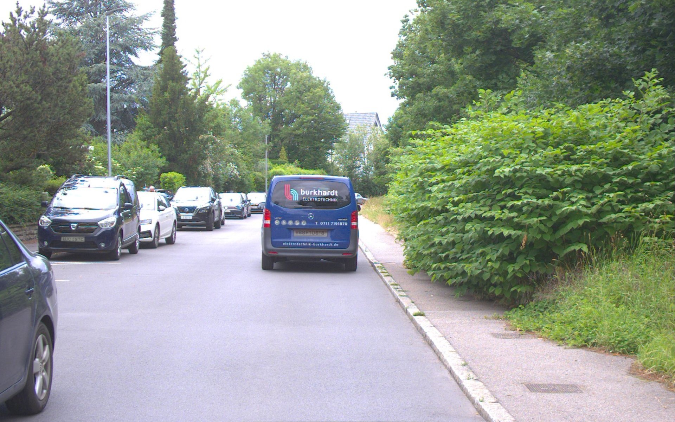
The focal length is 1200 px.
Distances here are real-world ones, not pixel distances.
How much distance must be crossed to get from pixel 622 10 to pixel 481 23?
8766 millimetres

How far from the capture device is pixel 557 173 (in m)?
13.8

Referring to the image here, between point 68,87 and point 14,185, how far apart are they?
3.86 m

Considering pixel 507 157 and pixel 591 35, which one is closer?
pixel 507 157

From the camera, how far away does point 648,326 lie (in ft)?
37.1

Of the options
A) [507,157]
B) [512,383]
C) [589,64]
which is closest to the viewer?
[512,383]

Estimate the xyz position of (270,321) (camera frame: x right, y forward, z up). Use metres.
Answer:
(-0.77, 14.26, -1.36)

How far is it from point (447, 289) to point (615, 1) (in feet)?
17.2

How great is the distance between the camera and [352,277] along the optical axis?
71.7 ft

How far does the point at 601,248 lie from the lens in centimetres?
1368

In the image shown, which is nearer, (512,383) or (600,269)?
(512,383)

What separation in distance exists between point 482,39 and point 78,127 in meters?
13.7

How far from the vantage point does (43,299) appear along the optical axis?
788cm

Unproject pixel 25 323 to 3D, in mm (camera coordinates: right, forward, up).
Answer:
(-1916, 7445, -714)

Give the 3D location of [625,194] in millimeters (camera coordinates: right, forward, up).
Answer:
(3328, 13800, 141)

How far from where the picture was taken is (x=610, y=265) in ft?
43.4

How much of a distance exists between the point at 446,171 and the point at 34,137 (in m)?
15.5

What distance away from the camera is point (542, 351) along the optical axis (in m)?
11.3

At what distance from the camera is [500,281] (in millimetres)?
14591

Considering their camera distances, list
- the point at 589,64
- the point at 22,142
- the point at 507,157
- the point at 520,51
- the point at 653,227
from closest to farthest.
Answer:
1. the point at 653,227
2. the point at 507,157
3. the point at 589,64
4. the point at 520,51
5. the point at 22,142

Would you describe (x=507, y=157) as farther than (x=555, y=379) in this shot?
Yes

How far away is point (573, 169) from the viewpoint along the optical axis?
45.5 ft

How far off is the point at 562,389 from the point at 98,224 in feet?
56.0
